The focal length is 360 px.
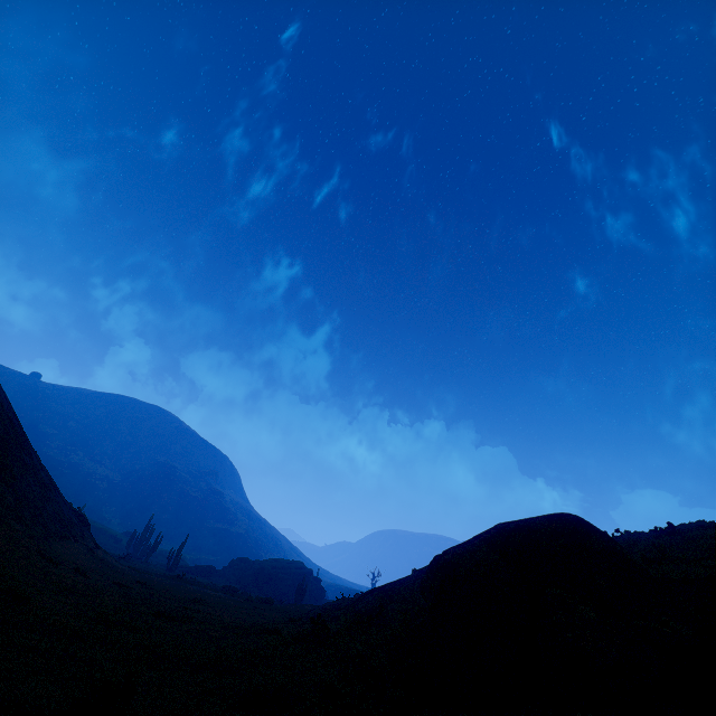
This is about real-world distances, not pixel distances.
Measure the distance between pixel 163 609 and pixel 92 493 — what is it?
284ft

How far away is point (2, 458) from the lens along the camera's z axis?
1491cm

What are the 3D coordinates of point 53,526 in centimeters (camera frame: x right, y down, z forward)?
(-1426, 788, 1675)

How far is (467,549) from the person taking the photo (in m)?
5.89

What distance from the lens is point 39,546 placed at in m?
11.5

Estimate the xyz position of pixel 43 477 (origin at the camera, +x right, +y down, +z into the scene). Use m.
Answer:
(-17.69, 6.69, 20.11)

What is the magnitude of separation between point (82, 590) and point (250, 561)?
5024cm

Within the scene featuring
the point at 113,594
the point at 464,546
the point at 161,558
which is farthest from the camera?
the point at 161,558

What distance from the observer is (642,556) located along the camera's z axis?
27.0ft

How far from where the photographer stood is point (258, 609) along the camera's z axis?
18.5 metres

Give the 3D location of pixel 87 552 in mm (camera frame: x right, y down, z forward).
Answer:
(-14068, 10107, 18641)

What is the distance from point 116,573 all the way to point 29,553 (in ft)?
32.2

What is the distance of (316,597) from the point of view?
167 feet

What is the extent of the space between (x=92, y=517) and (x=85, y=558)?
69.7 metres

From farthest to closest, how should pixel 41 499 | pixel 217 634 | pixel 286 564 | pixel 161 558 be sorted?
pixel 161 558 > pixel 286 564 > pixel 41 499 > pixel 217 634

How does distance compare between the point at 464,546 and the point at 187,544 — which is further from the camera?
the point at 187,544

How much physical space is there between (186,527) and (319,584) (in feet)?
139

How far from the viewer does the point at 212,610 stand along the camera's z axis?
13602mm

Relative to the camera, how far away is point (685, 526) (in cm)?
1348

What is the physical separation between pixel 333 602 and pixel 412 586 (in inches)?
359

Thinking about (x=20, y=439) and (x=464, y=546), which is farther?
(x=20, y=439)

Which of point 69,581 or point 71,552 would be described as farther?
point 71,552

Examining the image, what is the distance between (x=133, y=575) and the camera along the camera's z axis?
19250 millimetres
